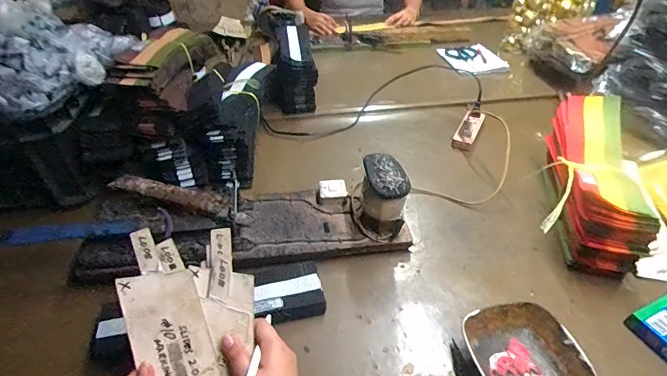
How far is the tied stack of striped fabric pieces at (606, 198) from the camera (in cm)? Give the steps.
Opposite edges: (564, 99), (622, 276)
Physical span ≈ 31.0 cm
Apparent span = √((622 - 564)² + (276 - 99)²) = 186 px
Focal length ≈ 380 px
Depth = focal length × physical span / apparent span = 380 × 31.0 / 186 = 63.3 cm
